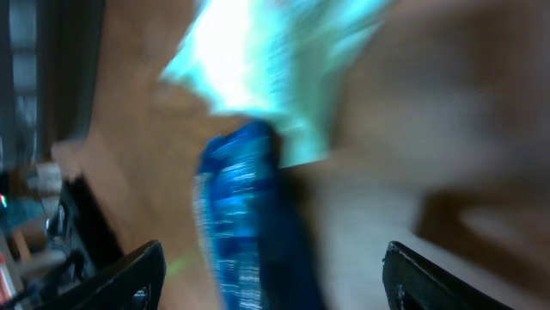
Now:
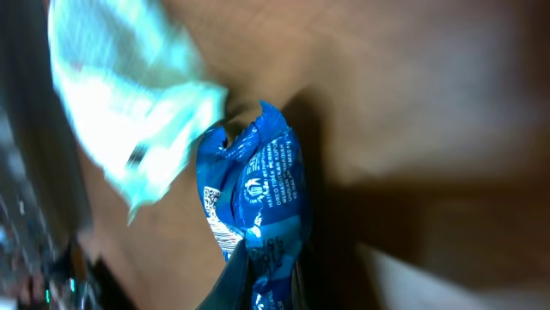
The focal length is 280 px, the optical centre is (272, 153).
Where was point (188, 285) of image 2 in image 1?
hidden
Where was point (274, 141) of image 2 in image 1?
moved
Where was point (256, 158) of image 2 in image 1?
moved
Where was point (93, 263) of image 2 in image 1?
[71, 178]
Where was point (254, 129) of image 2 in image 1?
moved
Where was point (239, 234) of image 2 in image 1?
moved
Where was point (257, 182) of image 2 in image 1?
moved
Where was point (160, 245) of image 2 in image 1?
hidden
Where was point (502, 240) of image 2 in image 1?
out of view
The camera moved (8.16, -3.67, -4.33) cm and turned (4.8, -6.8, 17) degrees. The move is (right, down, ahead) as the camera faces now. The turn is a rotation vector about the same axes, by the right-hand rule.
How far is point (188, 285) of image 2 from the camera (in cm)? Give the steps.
In image 1: hidden, so can't triangulate
Estimated depth ≈ 20.2 cm
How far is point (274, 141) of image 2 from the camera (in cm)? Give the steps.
In image 1: it moved, so can't triangulate
Estimated depth ≈ 7.9 cm
